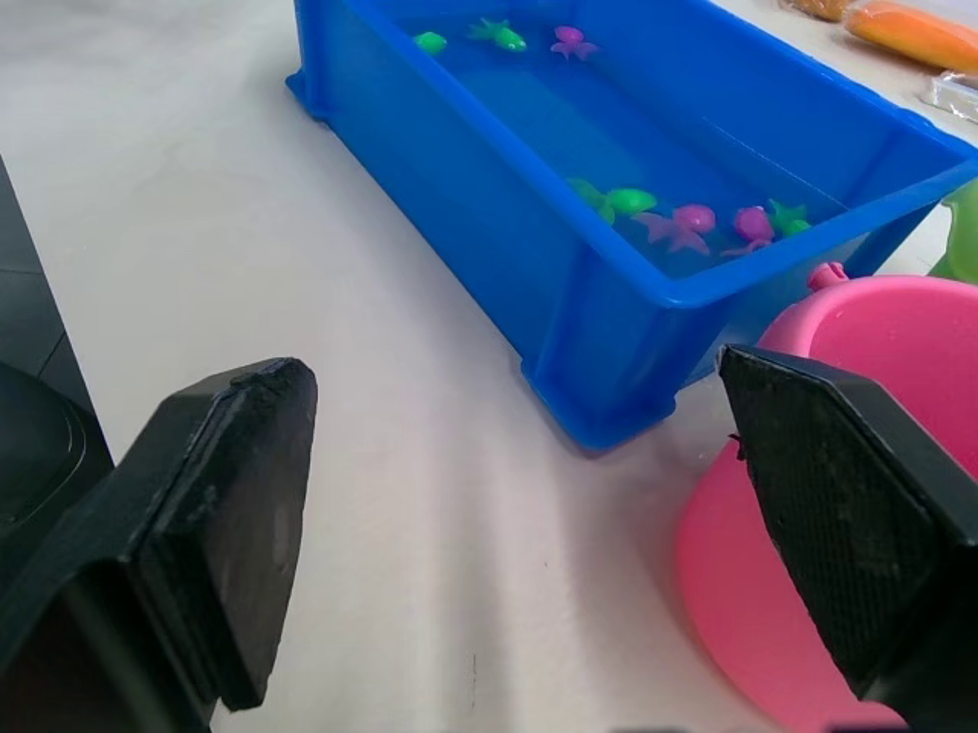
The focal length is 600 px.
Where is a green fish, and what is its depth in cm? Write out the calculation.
Position in the image: (500, 34)
Opposite edges: (473, 24), (524, 41)
Size in the image = √((524 − 473)² + (41 − 24)²) = 54 px
Real size ≈ 3.4 cm
Depth = focal length × real size / size in the image = 600 × 3.4 / 54 = 37.8 cm
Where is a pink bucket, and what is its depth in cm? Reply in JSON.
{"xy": [902, 332], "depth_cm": 15.8}
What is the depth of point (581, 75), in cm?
36.6
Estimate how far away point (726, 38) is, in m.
0.301
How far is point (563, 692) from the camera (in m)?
0.151
